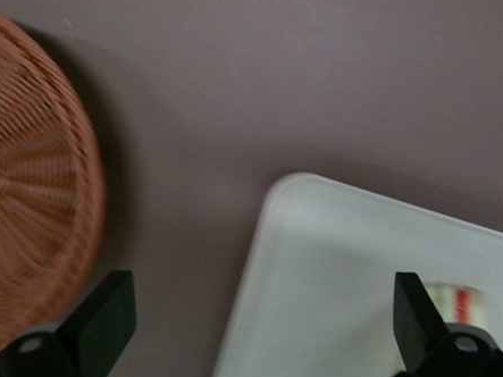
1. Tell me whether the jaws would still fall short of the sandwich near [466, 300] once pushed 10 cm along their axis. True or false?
true
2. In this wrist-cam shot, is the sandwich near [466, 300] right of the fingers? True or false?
true
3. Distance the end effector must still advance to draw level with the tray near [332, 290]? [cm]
20 cm
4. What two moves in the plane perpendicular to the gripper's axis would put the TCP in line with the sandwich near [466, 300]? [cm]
right: 15 cm, down: 12 cm
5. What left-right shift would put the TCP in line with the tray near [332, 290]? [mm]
right: 40 mm
